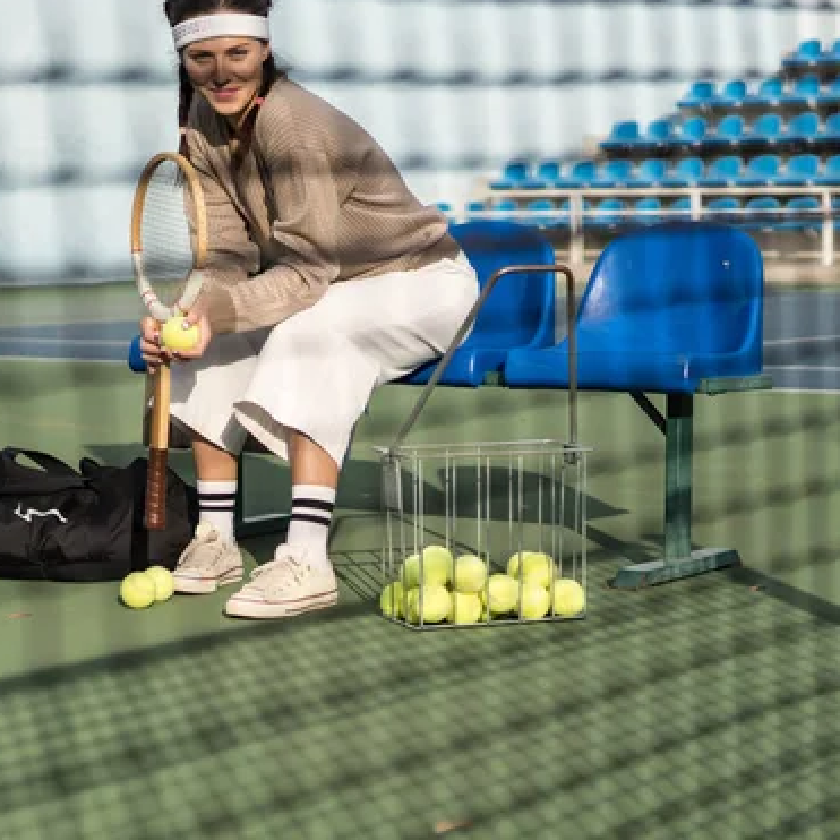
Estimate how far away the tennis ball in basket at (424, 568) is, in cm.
354.5
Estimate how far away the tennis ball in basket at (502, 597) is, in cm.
355.5
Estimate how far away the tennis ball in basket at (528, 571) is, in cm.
358.4
